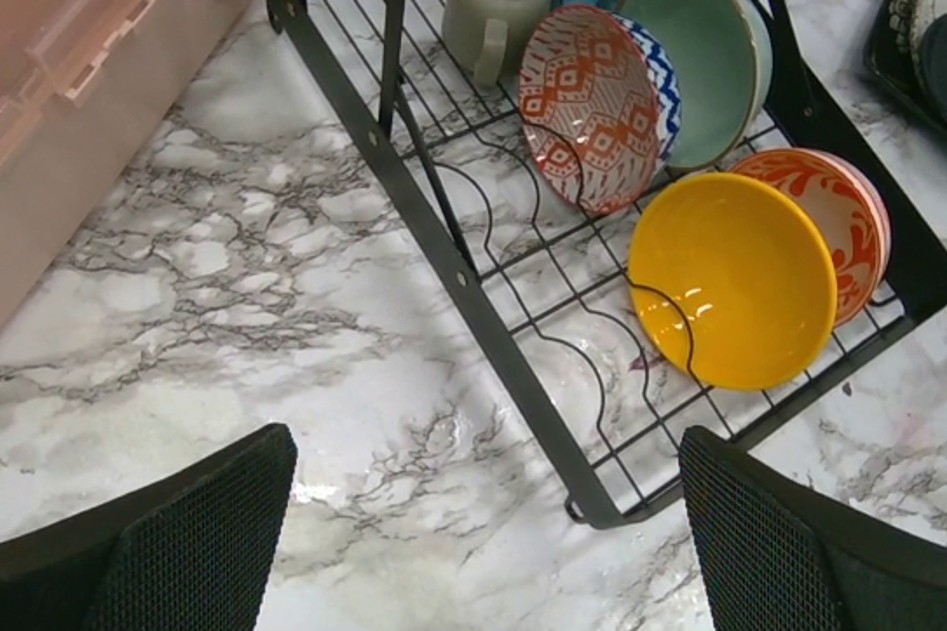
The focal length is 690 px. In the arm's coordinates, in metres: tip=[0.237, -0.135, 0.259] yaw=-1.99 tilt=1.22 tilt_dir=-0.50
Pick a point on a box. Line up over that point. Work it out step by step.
Box: at (82, 25)
Spot straight below the gripper: (414, 533)
Error right in the picture ≈ -0.160 m
Error up in the picture ≈ 0.201 m
Picture right, in the arm's axes = (cos(yaw), sin(yaw)) = (cos(-1.99), sin(-1.99)) = (-0.407, -0.913)
Picture up, in the arm's axes = (-sin(yaw), cos(yaw)) = (0.913, -0.407)
Move = error right × picture right + error up × picture up = -0.160 × (-0.407, -0.913) + 0.201 × (0.913, -0.407) = (0.249, 0.064) m
New position = tip + move = (0.237, -0.135) + (0.249, 0.064) = (0.486, -0.071) m
Distance to move = √(0.249² + 0.064²) = 0.257 m
Lined up before moving (within 0.02 m)? 0.257 ≥ 0.02, so no
